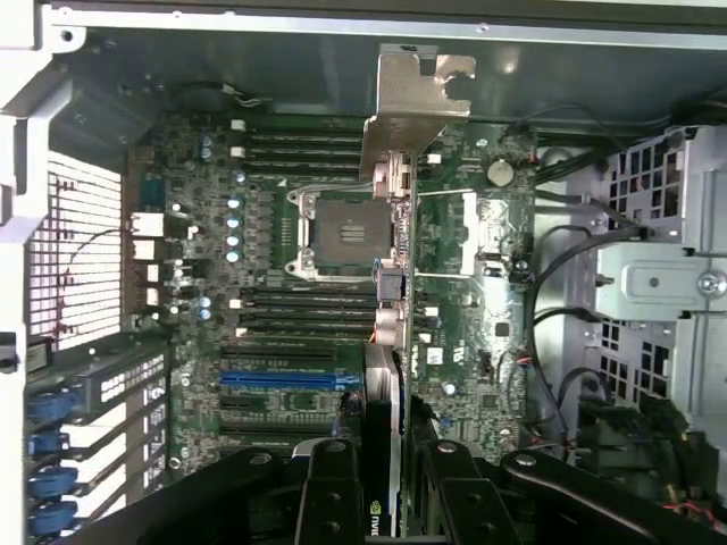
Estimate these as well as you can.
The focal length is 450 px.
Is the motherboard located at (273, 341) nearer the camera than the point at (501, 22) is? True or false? false
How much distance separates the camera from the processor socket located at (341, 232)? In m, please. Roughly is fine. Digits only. 0.35
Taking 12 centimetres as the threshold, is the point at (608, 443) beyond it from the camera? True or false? true
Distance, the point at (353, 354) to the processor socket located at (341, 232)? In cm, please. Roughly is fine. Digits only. 10
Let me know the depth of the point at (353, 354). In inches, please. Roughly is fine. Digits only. 14
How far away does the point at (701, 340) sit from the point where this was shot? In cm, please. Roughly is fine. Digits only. 28
